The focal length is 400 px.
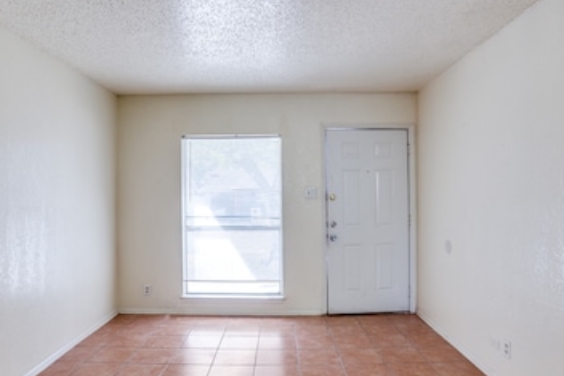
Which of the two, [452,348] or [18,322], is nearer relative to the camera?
[18,322]

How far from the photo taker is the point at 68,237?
3404mm

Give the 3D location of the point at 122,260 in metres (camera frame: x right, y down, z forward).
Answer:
(-1.79, 0.81, 4.45)

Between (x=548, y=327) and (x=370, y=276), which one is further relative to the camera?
(x=370, y=276)

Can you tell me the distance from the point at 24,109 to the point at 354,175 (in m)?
3.13

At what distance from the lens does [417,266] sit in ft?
14.6

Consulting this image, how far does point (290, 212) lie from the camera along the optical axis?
4452 mm

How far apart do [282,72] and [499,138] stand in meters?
1.88

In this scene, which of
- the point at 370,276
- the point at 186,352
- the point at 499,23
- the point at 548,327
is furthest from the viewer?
the point at 370,276

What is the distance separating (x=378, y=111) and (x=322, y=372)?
2753mm

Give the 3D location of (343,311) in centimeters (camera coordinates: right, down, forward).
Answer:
(67, 136, 445)

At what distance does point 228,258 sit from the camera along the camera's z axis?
4.57 m

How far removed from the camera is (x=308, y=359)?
3270 millimetres

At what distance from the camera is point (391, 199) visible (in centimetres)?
447

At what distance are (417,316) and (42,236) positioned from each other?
12.1 ft

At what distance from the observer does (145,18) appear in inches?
99.6

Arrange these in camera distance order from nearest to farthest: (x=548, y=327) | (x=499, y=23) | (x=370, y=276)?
(x=548, y=327) < (x=499, y=23) < (x=370, y=276)

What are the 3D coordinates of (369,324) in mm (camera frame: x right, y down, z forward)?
(885, 1397, 4154)

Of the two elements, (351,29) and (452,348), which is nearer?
(351,29)

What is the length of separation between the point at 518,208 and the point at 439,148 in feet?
4.57

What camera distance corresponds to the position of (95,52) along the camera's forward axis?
3.11 metres

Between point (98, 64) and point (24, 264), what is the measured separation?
1.74 meters

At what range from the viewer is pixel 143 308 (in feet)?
14.6
